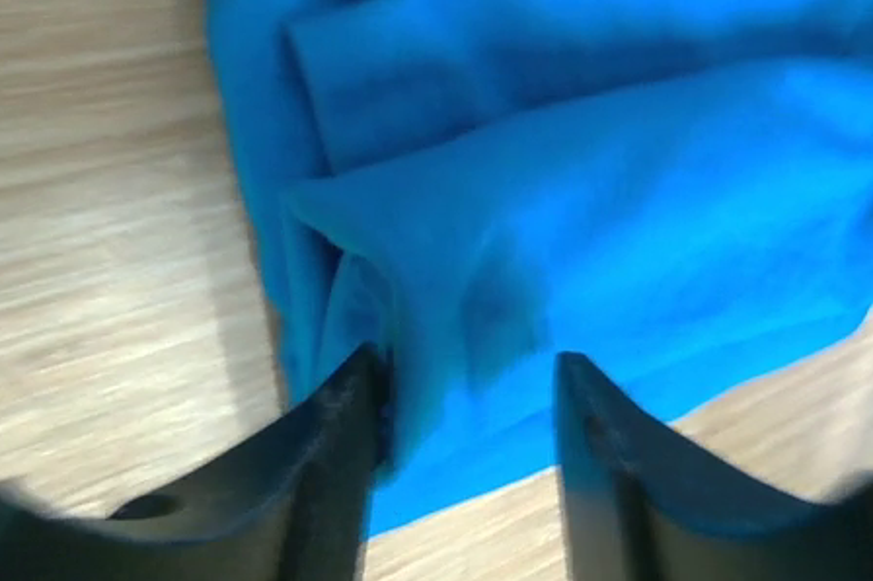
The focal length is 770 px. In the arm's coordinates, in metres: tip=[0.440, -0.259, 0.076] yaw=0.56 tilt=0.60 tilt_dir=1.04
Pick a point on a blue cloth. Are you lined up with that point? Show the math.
Blue cloth: pixel (568, 90)
Spot straight below the gripper: (471, 359)
Error right in the image ≈ 0.050 m
Error up in the image ≈ 0.031 m
Image right, in the arm's axes = (cos(yaw), sin(yaw)) = (cos(0.56), sin(0.56)) = (0.847, 0.531)
Image up, in the arm's axes = (-sin(yaw), cos(yaw)) = (-0.531, 0.847)
Move = error right * image right + error up * image up = 0.050 * (0.847, 0.531) + 0.031 * (-0.531, 0.847) = (0.026, 0.053) m
New position = tip + move = (0.440, -0.259) + (0.026, 0.053) = (0.466, -0.206) m
Distance to move = sqrt(0.026^2 + 0.053^2) = 0.059 m
Lined up (within 0.02 m)? 0.059 >= 0.02, so no
